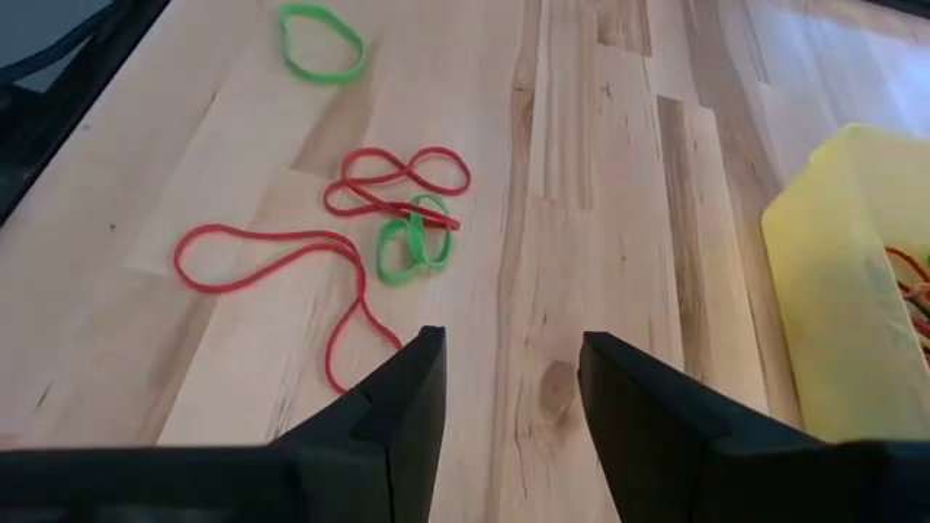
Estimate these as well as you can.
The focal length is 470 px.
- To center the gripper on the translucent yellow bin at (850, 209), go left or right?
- right
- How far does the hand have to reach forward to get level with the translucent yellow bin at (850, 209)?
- ~0.12 m
